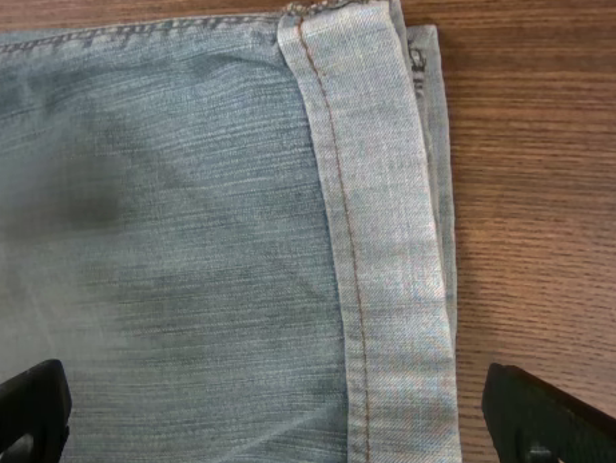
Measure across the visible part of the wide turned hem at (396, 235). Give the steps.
Real size ≈ 3.5 cm
Endpoints: (333, 246), (436, 229)
Apparent size = √((436 − 333)² + (246 − 229)²) = 104 px
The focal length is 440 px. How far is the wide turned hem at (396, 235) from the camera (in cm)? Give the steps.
Distance from the camera = focal length × real size / apparent size = 440 × 3.5 / 104 = 14.8 cm
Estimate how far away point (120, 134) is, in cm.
17.2
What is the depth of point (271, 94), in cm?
15.6
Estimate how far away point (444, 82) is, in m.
0.147
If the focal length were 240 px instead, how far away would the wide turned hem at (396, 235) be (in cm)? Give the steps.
Distance from the camera = focal length × real size / apparent size = 240 × 3.5 / 104 = 8.1 cm
